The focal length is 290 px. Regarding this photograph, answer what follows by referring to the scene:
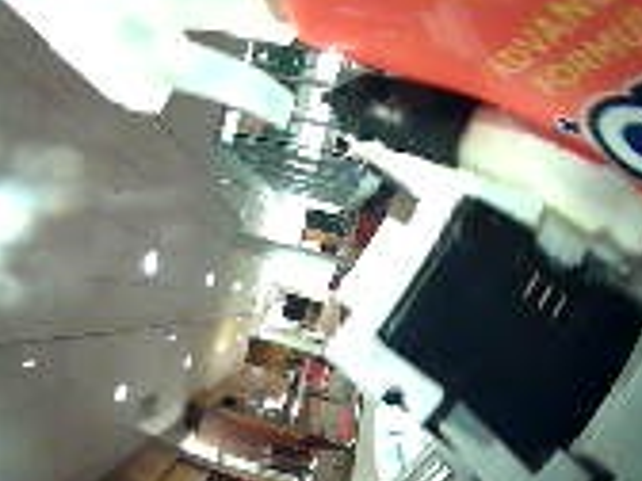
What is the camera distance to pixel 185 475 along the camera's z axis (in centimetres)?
323.1

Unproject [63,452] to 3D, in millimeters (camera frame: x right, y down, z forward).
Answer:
(-2647, 2118, 1775)

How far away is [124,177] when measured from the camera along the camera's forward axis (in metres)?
2.497

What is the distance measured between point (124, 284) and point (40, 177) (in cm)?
153.6

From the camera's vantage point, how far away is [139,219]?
9.340 feet

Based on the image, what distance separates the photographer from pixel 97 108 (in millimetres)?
1969

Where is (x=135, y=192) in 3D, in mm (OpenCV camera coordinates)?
(-1920, -551, 2710)

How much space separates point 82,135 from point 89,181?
1.349ft

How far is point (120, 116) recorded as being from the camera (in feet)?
7.424

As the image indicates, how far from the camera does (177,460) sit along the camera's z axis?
11.575ft

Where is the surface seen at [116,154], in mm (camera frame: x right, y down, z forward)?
(-1886, -867, 2327)

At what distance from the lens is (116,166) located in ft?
7.751

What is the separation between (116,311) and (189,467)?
2959 millimetres

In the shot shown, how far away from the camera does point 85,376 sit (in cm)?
222.8

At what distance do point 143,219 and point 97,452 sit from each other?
2948 mm

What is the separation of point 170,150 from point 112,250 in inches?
53.17

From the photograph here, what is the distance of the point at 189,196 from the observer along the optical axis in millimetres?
3738
